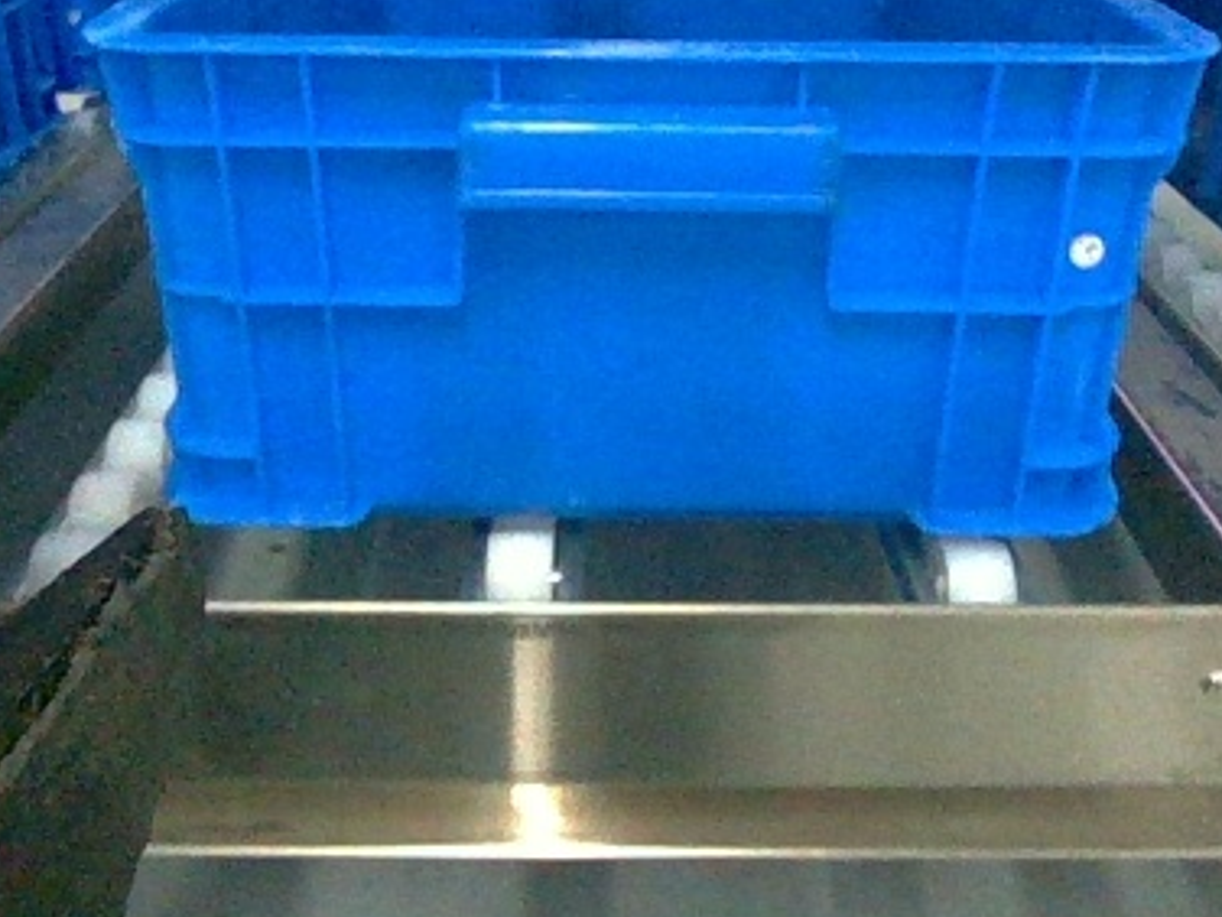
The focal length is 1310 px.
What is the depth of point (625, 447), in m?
0.41
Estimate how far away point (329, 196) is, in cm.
37.7
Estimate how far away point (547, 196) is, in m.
0.36
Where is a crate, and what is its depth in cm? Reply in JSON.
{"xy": [625, 186], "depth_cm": 36.1}
